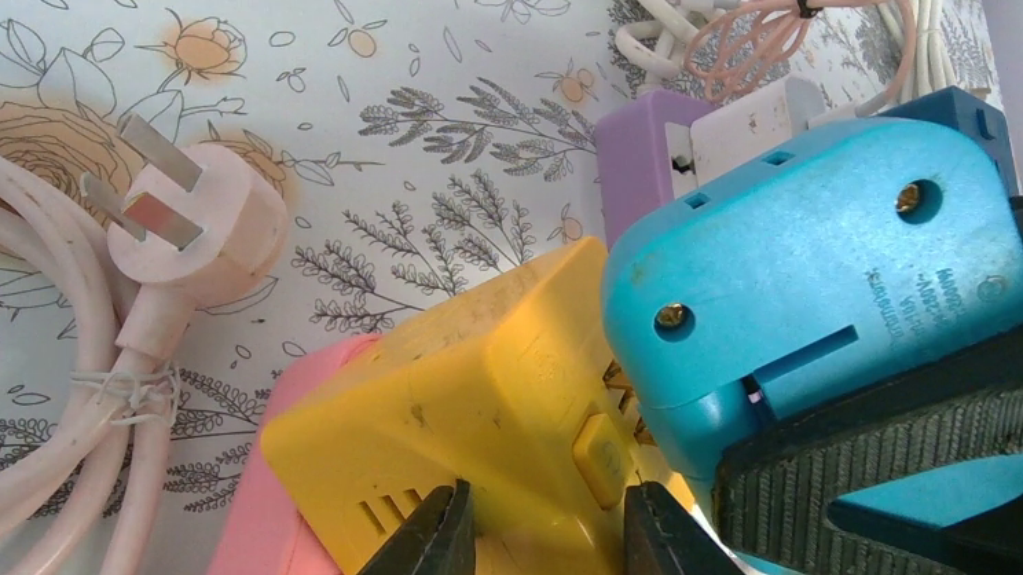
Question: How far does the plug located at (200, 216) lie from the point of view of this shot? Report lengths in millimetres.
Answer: 129 millimetres.

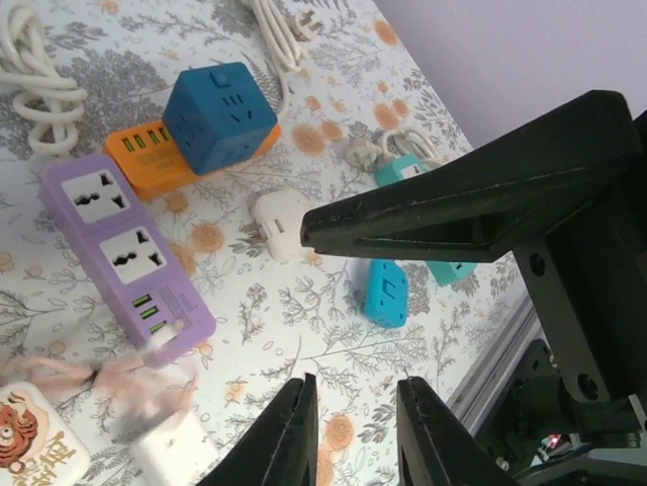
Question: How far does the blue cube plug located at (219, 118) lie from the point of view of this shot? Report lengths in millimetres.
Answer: 319 millimetres.

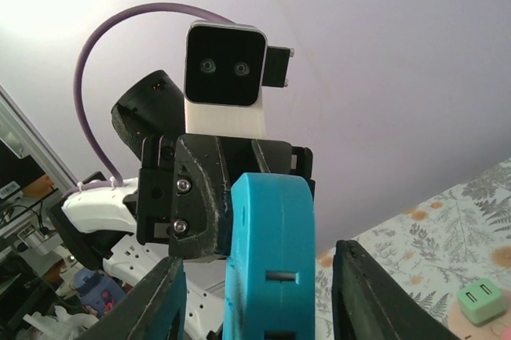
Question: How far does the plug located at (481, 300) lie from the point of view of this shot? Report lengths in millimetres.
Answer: 371 millimetres.

